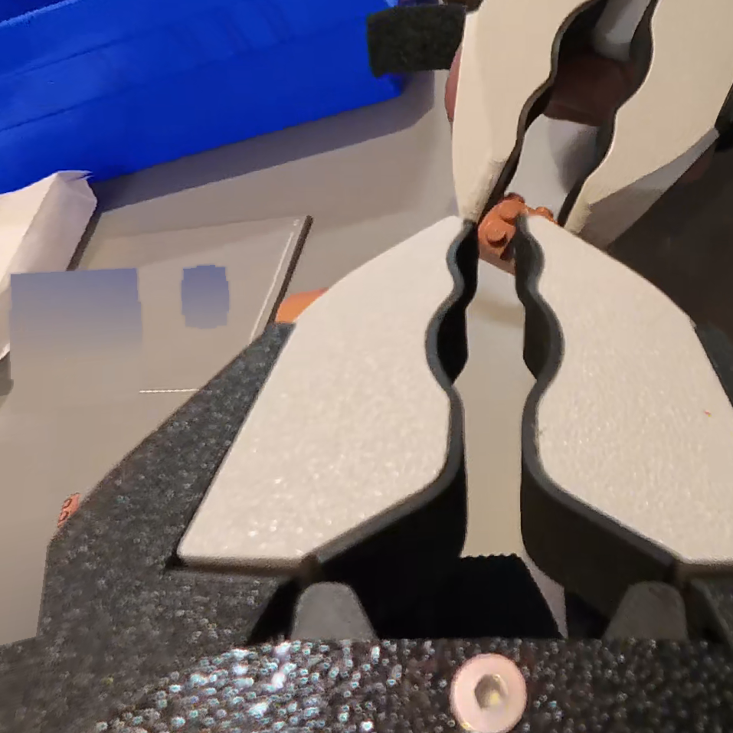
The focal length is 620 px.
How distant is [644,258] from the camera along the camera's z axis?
212 mm

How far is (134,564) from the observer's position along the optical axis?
0.072 m

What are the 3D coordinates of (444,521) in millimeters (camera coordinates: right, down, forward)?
(10, 17, 76)

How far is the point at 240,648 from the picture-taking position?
6.4cm

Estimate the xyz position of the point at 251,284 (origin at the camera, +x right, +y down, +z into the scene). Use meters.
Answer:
(-0.049, -0.041, 0.297)

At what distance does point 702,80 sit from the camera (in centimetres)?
13.2

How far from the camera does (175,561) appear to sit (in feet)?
0.235

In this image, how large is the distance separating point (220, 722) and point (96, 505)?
0.032 meters

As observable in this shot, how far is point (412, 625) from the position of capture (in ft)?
0.619

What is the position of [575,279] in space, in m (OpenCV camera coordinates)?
(0.036, -0.015, 0.098)

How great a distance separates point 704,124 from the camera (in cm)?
13.2

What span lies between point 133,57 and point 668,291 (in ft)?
0.924

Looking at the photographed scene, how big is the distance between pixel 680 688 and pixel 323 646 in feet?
0.097

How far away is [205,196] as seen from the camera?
1.158 ft

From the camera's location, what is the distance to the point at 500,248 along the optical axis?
0.138 m
